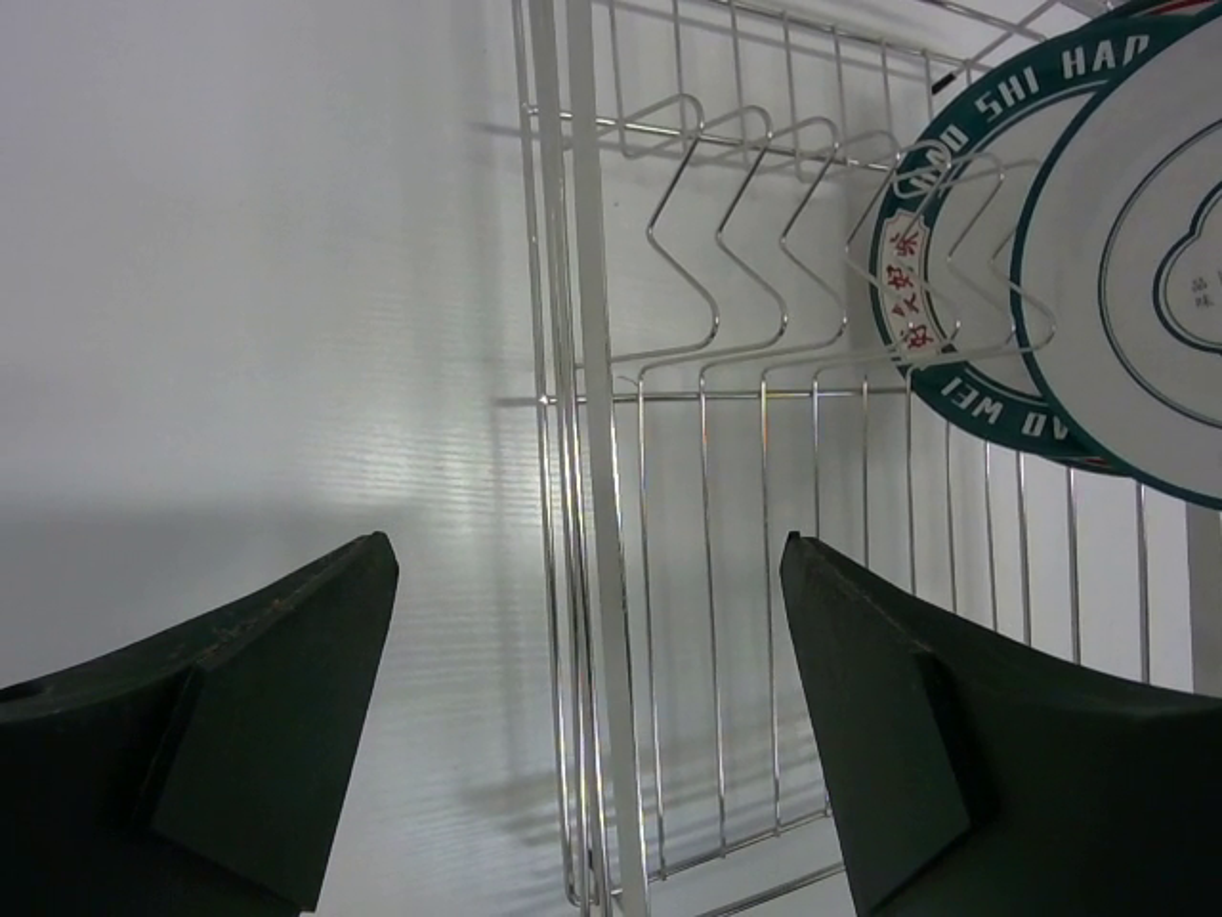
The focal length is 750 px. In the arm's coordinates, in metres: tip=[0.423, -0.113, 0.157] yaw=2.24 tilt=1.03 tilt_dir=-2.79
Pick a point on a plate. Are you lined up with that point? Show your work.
Plate: at (1117, 243)
Where the gripper would land if lowered straight down: (417, 539)
Offset right in the image: about 0.258 m
Offset up in the image: about 0.118 m
Image right, in the arm's axes = (cos(yaw), sin(yaw)) = (cos(2.24), sin(2.24)) = (-0.620, 0.784)
Image up, in the arm's axes = (-sin(yaw), cos(yaw)) = (-0.784, -0.620)
Move = offset right * image right + offset up * image up = 0.258 * (-0.620, 0.784) + 0.118 * (-0.784, -0.620) = (-0.252, 0.129) m
Goal = tip + move = (0.423, -0.113) + (-0.252, 0.129) = (0.171, 0.016) m
Distance to move = sqrt((-0.252)^2 + 0.129^2) = 0.283 m
Lined up (within 0.02 m)? 0.283 >= 0.02, so no
